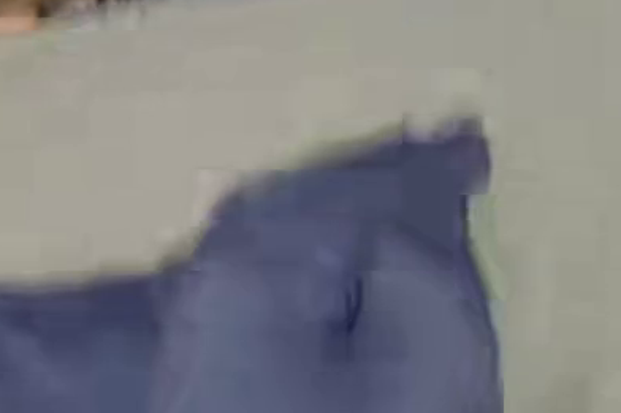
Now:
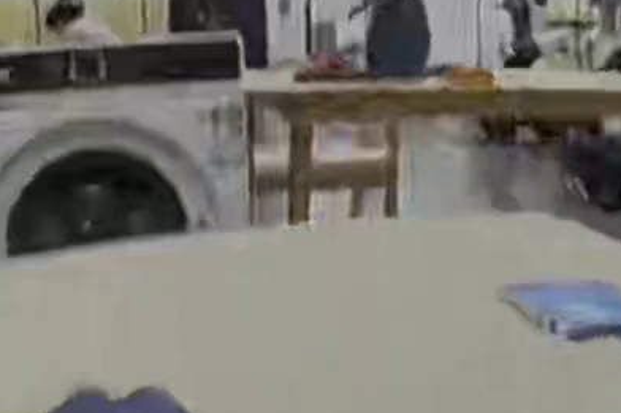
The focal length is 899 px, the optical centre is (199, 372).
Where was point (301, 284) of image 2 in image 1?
[614, 24]
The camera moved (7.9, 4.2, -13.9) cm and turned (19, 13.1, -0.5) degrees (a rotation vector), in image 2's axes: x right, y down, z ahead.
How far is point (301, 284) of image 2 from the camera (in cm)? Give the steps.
Match in image 1: (614, 24)
Lens distortion: too large to triangulate
Depth by eye: about 97.5 cm
